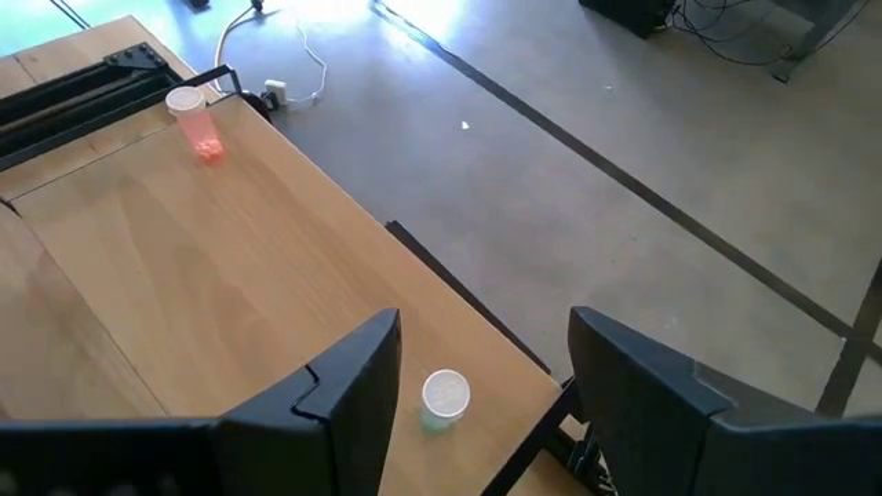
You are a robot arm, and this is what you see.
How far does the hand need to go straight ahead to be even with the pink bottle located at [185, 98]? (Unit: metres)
Approximately 0.260 m.
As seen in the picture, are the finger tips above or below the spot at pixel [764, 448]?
Above.
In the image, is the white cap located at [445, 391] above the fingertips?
No.
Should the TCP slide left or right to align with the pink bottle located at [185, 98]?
Left.
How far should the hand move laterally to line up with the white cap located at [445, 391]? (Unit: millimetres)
Left 13 mm.
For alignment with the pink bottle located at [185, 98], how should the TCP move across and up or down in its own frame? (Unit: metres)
Left 0.213 m / up 0.044 m.
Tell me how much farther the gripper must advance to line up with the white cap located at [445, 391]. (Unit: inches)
Approximately 4.2 in.
